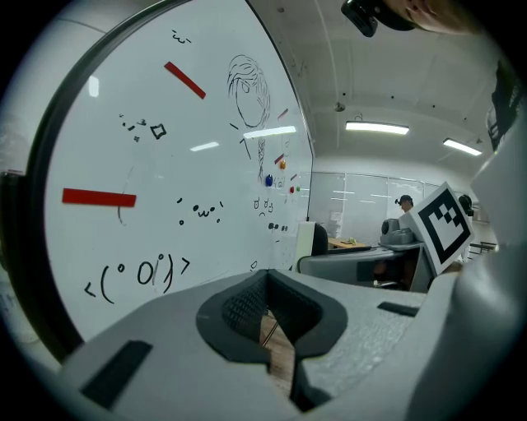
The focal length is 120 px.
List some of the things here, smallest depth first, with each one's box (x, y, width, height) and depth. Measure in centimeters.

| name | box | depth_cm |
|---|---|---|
| ceiling light | [244, 126, 52, 13] | 43.9 |
| wooden table | [328, 238, 38, 10] | 229.3 |

